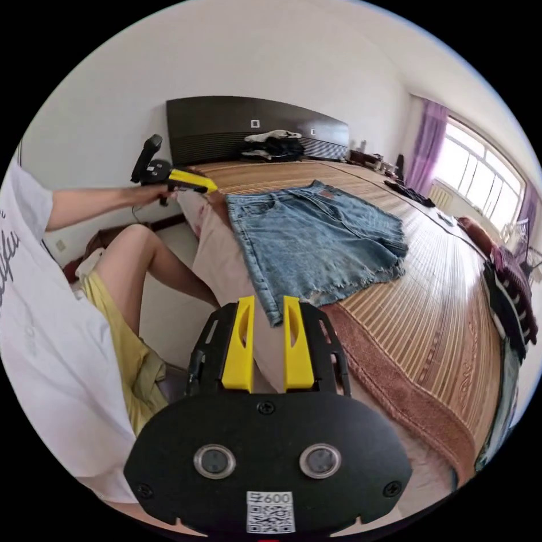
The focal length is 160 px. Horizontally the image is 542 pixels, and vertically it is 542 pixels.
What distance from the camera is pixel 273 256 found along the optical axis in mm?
327

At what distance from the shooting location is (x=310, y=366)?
62 millimetres

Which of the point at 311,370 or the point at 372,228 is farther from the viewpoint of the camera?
the point at 372,228

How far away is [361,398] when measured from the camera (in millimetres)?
154

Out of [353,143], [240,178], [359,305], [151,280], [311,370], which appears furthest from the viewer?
[353,143]

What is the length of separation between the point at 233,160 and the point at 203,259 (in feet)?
3.968

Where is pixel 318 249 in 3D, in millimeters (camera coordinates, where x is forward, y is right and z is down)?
(358, 109, -50)

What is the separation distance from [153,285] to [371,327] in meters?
1.334

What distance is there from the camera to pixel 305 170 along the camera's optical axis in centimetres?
96.8

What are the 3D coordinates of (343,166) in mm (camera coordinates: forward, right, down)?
(1411, 775, -1124)

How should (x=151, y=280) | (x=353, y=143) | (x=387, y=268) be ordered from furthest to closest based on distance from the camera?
(x=353, y=143) → (x=151, y=280) → (x=387, y=268)

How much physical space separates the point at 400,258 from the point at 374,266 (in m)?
0.093

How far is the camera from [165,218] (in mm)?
1467

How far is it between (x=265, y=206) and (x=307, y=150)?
68.82 inches

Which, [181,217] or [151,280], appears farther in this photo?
[181,217]

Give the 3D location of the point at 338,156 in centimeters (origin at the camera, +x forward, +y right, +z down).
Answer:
(191.4, 99.5, -168.8)

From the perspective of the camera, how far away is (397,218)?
557 millimetres

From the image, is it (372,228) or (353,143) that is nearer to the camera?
(372,228)

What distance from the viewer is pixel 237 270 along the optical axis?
0.334 m

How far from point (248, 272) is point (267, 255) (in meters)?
0.054

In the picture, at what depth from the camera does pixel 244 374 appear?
5.9cm

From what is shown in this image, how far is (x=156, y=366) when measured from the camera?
0.319 metres

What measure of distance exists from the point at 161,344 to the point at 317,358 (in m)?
1.045
